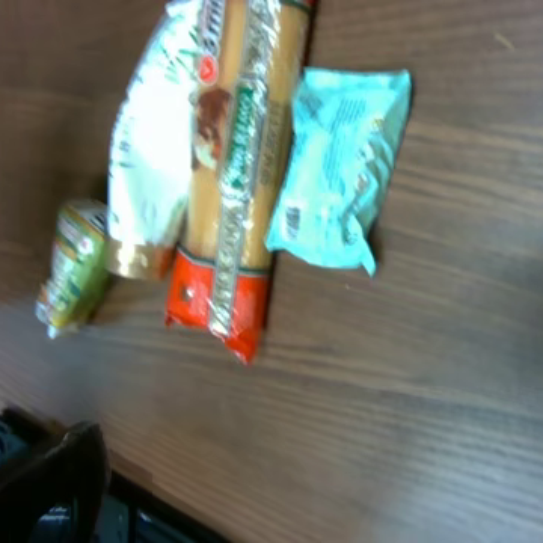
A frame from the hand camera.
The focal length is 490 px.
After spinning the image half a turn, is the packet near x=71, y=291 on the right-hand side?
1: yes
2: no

1

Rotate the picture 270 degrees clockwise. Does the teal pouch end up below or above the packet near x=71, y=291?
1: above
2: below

1

